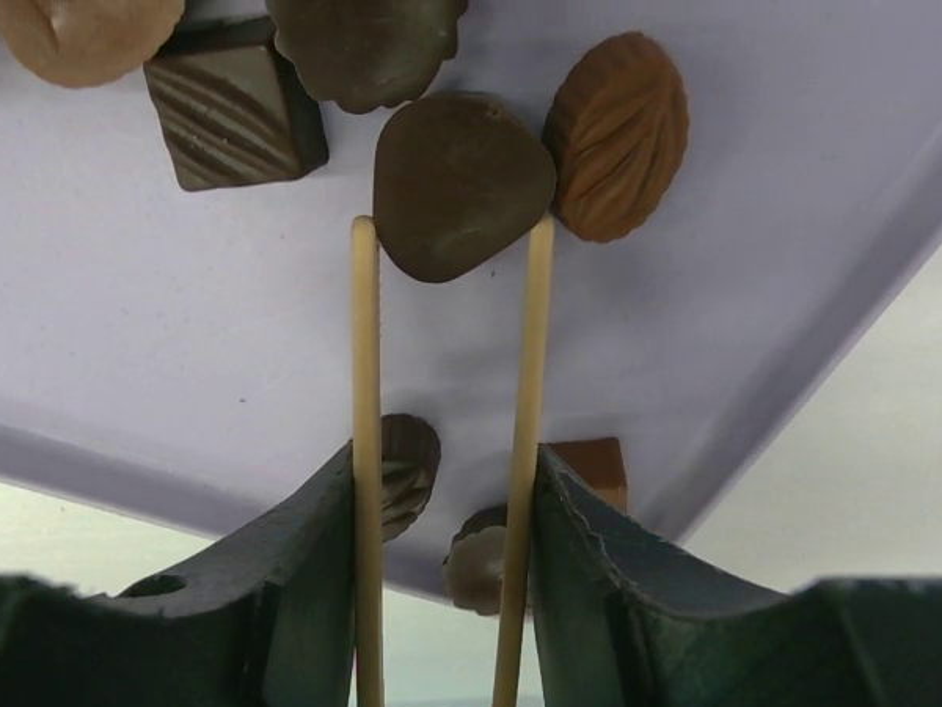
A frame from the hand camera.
Q: Left or right: where is the lilac tray at (69, 326) relative to the jaws? Reply in plain English.
A: Left!
Q: Distance of the chocolate at (462, 176) from the gripper fingertips (cm)? Roughly is fine. Reply in plain English.
A: About 6 cm straight-line.
Q: What's the depth of the lilac tray at (69, 326) in this frame (cm)? Roughly is fine. Reply in plain English.
A: It's 15 cm away.
